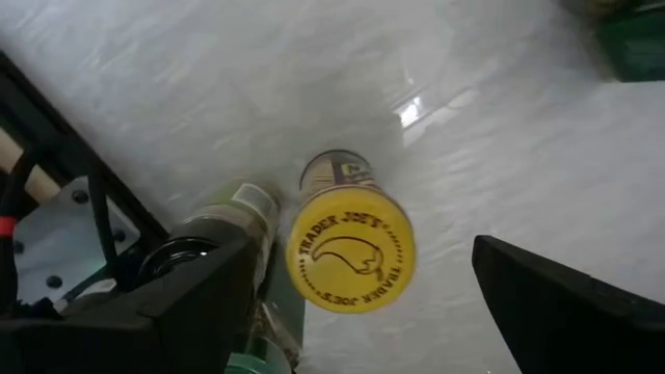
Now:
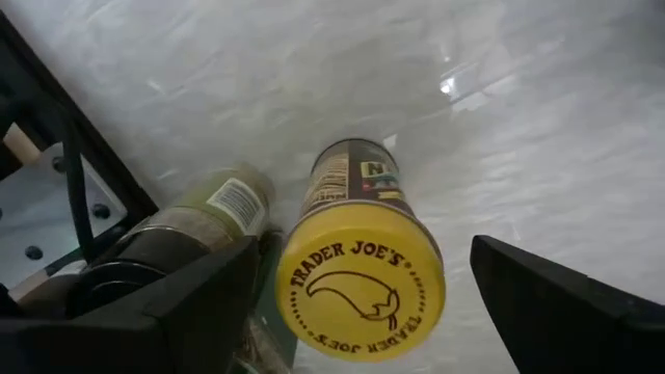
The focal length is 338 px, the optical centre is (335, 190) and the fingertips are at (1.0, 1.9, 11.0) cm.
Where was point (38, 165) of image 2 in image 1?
[58, 201]
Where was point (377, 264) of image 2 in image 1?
[362, 228]
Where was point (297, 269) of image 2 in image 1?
[303, 240]
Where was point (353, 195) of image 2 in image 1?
[339, 183]
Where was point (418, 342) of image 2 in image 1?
[401, 288]
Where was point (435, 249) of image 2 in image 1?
[405, 216]
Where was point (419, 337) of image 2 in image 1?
[401, 283]
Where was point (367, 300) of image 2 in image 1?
[358, 258]
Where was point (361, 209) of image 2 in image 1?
[345, 190]
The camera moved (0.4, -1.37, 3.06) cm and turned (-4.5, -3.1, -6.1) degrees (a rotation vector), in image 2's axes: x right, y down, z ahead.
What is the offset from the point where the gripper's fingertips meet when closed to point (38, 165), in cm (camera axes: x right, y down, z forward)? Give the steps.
Match in image 1: (58, 201)
Lens distortion: small
With the camera's turn undone = (58, 201) rotated by (4.5, 3.1, 6.1) degrees = (88, 147)
Parallax in x = 88 - 38 = 50 px
Pixels from centre = 88 - 335 = -247 px
Depth = (focal length * move right - pixels from centre * move ahead) / parallax = (338 * 0.4 - (-247) * 3.06) / 50 = (135.2 - (-755.82)) / 50 = 891.02 / 50 = 17.8 cm
Right of the camera ~ -15.9 cm
Down from the camera ~ -1.3 cm
From the fingertips = (right, down, depth) - fingertips = (-15.9, -1.3, 17.8) - (1.0, 1.9, 11.0) = (-16.9, -3.2, 6.8) cm
Between the fingers? no
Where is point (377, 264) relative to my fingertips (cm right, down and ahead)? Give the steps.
Match in image 1: (362, 228)
Lens distortion: small
With the camera's turn undone = (362, 228) rotated by (4.5, 3.1, 6.1) degrees = (377, 205)
Parallax in y = 205 - 264 = -59 px
Pixels from centre = 205 - 190 = 15 px
Depth = (focal length * move down - pixels from centre * move ahead) / parallax = (338 * (-1.37) - 15 * 3.06) / (-59) = (-463.06 - 45.9) / (-59) = -508.96 / (-59) = 8.6 cm
Right of the camera = (x - centre x) * depth / focal length = (377 - 335) * 8.6 / 338 = 1.1 cm
Down from the camera = (y - centre y) * depth / focal length = (264 - 190) * 8.6 / 338 = 1.9 cm
From the fingertips = (right, down, depth) - fingertips = (1.1, 1.9, 8.6) - (1.0, 1.9, 11.0) = (0.1, 0.0, -2.4) cm
Between the fingers? yes
